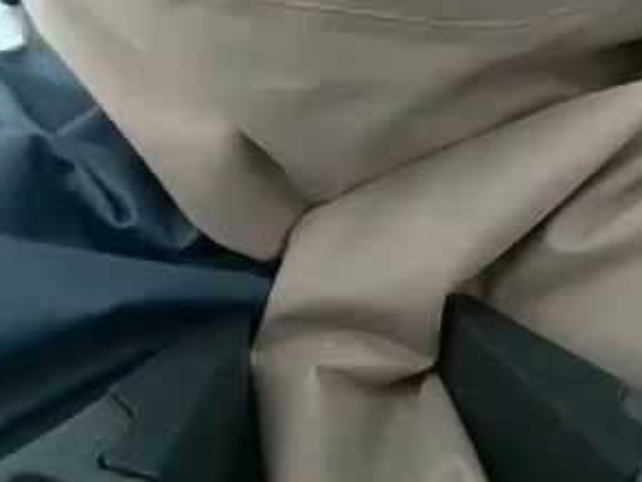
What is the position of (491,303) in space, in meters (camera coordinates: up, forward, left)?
(-0.009, 0.107, -0.025)

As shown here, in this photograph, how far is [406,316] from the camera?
98mm

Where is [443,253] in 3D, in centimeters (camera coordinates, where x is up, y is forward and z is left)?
(-0.2, 9.7, -1.6)

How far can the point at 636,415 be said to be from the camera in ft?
0.23

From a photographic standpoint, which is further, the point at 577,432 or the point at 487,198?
the point at 487,198

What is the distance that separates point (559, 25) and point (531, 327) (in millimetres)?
42

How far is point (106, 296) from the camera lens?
10.2 centimetres

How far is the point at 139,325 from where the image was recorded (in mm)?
104

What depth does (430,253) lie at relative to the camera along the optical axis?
0.320 ft

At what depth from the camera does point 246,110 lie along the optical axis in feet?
0.33

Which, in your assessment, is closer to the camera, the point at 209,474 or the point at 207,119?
the point at 209,474

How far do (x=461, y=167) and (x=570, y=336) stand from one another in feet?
0.09

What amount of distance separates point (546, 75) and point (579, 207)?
0.063ft

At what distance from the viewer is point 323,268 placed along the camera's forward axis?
0.10m

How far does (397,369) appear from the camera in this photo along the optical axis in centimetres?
9.9

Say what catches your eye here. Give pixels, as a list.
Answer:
- clothes (505, 69)
